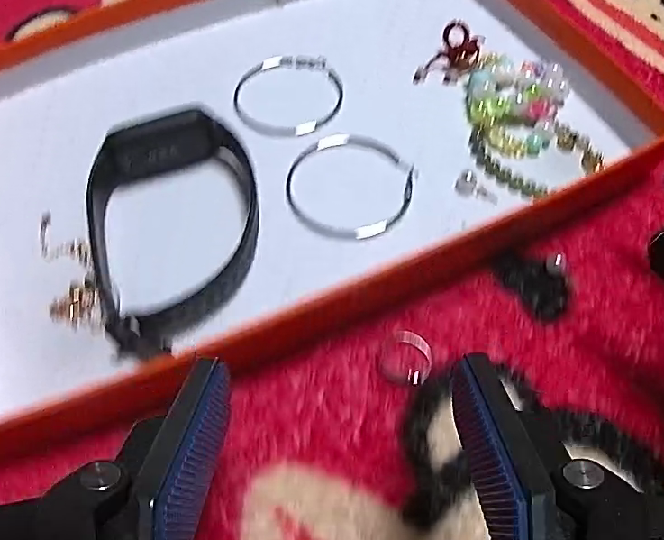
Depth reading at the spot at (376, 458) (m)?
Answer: 0.165 m
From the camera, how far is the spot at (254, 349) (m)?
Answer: 0.167 m
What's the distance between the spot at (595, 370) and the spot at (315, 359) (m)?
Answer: 0.099 m
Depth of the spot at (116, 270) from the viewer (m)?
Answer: 0.197 m
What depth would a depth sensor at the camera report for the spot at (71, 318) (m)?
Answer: 0.187 m
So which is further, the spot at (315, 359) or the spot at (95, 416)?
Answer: The spot at (315, 359)
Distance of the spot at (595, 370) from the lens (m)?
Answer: 0.179 m
